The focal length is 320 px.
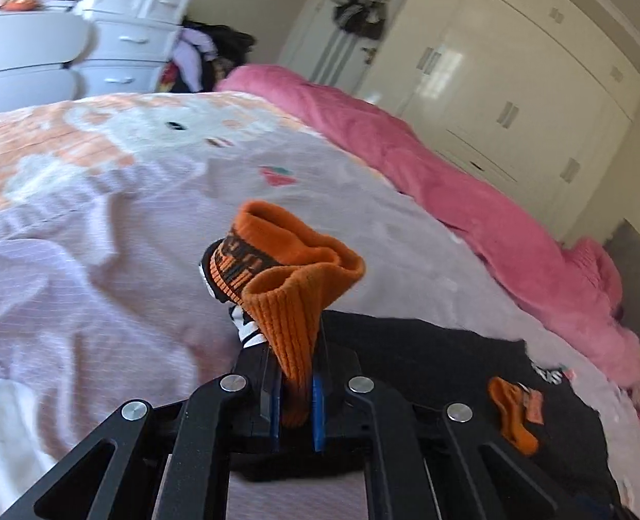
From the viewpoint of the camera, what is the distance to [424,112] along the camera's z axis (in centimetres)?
232.8

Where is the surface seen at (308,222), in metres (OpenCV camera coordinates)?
(-0.012, -0.042, 0.349)

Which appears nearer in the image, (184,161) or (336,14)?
(184,161)

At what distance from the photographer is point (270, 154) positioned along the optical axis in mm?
452

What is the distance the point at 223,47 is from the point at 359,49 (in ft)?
5.531

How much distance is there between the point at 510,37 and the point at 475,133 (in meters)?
0.955

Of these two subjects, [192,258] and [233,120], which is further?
[233,120]

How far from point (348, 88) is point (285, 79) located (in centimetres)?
244.8

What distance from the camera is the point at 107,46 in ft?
2.629

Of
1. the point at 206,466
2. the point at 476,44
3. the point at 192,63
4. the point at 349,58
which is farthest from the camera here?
the point at 349,58

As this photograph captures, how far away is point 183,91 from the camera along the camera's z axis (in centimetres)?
127.8

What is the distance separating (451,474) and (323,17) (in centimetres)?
356.2

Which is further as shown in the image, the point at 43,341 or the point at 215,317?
the point at 215,317

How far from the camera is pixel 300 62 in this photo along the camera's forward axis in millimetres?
2878

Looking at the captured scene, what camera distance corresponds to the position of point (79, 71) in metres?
0.757

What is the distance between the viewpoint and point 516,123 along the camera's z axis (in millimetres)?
2126

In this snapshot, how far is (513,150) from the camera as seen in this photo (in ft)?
7.336

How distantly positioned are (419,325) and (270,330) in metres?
0.243

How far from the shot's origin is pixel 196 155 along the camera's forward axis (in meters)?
0.347

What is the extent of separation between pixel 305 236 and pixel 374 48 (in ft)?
10.833

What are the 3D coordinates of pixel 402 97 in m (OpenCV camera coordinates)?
(0.706, -1.326, 2.318)

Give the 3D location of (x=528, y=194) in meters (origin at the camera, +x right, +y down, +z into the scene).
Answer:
(1.886, -0.560, 2.353)

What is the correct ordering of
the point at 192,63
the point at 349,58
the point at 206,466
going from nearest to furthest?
the point at 206,466, the point at 192,63, the point at 349,58
